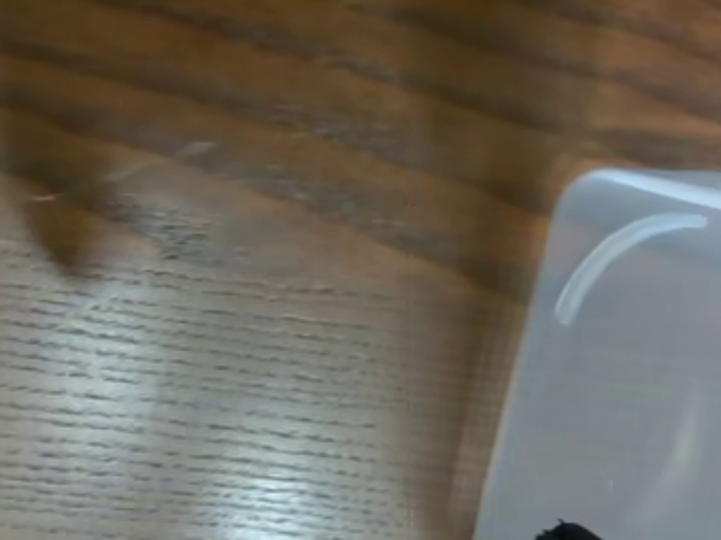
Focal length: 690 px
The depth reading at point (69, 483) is 5.9 in.
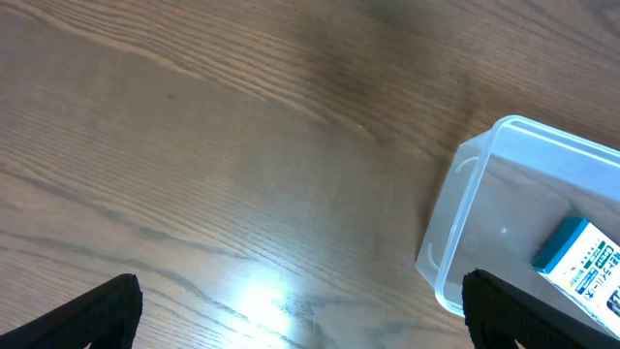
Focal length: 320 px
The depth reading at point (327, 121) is 14.9 in.
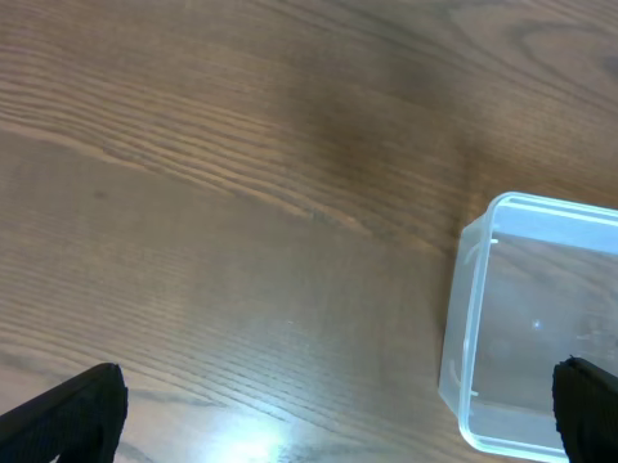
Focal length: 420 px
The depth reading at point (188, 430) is 14.6 in.
